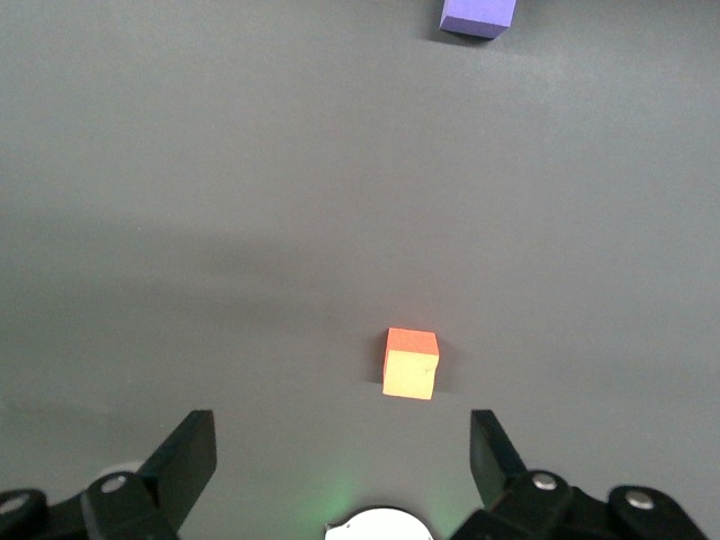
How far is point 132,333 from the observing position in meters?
0.594

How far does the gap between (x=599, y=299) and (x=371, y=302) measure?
28.7 cm

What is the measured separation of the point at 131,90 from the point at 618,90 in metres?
0.549

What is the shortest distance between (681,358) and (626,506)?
59.2 centimetres

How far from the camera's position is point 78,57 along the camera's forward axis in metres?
0.492

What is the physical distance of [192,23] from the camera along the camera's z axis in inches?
18.69

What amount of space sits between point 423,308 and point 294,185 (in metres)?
0.224

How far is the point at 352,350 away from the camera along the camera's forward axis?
1.919ft

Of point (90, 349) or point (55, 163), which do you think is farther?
point (90, 349)

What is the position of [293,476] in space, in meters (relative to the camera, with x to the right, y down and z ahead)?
(-0.105, 0.309, 0.653)

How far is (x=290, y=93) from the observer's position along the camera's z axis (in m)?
0.492

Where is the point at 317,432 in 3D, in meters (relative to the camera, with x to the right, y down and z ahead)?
(-0.065, 0.232, 0.627)

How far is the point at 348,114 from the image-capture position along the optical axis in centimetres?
49.5

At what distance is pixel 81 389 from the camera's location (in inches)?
24.57

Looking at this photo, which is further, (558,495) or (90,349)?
(90,349)

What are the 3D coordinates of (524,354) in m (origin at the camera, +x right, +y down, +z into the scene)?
(0.214, 0.110, 0.573)

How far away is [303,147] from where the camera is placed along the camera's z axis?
50.9 cm

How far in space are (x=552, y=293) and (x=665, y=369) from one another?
0.192m

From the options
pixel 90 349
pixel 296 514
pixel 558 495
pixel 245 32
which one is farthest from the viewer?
pixel 296 514

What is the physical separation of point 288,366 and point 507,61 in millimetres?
461

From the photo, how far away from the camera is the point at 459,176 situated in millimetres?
510

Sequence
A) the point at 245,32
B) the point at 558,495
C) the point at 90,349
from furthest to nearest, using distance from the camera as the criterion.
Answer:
the point at 90,349
the point at 245,32
the point at 558,495

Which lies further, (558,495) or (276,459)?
(276,459)
